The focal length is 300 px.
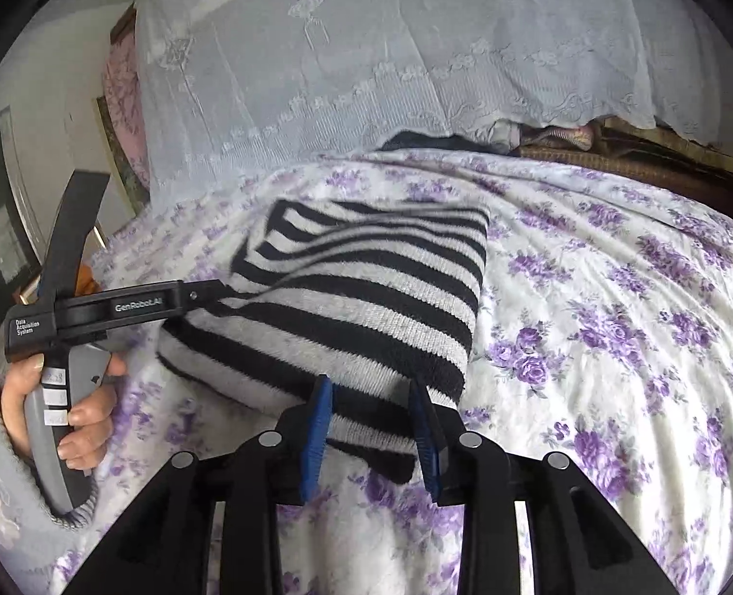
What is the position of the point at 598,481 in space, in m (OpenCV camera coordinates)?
(0.104, 0.082, 0.082)

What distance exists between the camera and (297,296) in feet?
0.51

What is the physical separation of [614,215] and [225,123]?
2.983ft

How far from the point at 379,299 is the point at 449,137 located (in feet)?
1.83

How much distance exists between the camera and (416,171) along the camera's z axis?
16.89 inches

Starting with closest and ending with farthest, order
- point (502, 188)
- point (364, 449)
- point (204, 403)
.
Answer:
point (364, 449)
point (204, 403)
point (502, 188)

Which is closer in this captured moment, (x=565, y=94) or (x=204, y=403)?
(x=204, y=403)

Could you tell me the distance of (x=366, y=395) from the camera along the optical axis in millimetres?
118

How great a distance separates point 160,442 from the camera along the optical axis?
0.444 ft

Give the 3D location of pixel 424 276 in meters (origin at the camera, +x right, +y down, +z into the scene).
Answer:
(0.032, -0.011, 0.162)

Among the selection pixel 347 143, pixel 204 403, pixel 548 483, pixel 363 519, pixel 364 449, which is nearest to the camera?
pixel 548 483

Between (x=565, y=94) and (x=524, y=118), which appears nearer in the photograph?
(x=565, y=94)

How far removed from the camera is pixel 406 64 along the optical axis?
477mm

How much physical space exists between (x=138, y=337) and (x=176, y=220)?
1.765ft

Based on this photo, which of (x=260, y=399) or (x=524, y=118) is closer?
(x=260, y=399)

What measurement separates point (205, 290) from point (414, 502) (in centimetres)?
17.2

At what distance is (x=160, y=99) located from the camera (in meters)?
0.64

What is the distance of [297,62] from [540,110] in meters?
0.55

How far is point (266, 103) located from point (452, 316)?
765 millimetres

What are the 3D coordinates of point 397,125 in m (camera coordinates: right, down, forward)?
(0.066, -0.385, 0.577)

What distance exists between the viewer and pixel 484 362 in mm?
154

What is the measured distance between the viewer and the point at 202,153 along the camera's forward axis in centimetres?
74.4

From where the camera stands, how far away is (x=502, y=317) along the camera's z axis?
18.0cm
